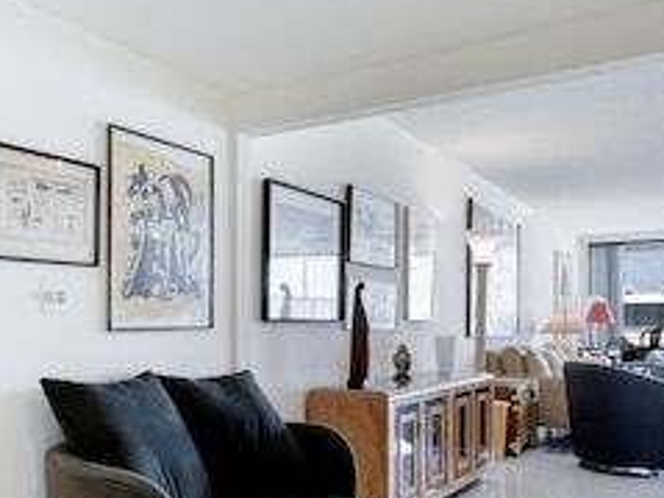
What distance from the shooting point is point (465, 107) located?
4.79 m

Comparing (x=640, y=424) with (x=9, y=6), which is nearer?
(x=9, y=6)

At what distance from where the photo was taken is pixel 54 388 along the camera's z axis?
2.21 meters

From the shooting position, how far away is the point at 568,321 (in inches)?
325

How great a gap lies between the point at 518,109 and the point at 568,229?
245 inches

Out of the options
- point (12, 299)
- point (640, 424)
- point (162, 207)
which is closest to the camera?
point (12, 299)

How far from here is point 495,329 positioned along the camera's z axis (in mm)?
7449

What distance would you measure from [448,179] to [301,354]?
2.84 metres

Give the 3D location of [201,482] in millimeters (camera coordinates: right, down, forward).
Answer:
(-482, 851, 2441)

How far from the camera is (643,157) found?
6325mm

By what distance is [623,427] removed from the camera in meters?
5.49

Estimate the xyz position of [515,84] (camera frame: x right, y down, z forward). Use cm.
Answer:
(65, -60, 299)

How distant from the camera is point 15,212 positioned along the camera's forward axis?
2.26 metres

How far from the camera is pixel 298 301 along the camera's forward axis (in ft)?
12.7

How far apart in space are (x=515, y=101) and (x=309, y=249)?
5.29 feet

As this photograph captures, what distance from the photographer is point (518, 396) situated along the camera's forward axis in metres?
6.25

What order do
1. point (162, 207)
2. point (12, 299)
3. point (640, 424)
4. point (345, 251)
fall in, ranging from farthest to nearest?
point (640, 424)
point (345, 251)
point (162, 207)
point (12, 299)

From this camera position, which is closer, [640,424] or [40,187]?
[40,187]

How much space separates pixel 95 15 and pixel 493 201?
5.50 m

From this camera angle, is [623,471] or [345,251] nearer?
[345,251]

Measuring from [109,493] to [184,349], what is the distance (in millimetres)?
1104

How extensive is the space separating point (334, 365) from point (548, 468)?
2.35 m

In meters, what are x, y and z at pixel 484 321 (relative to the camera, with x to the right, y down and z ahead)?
(1.29, 0.69, 6.69)
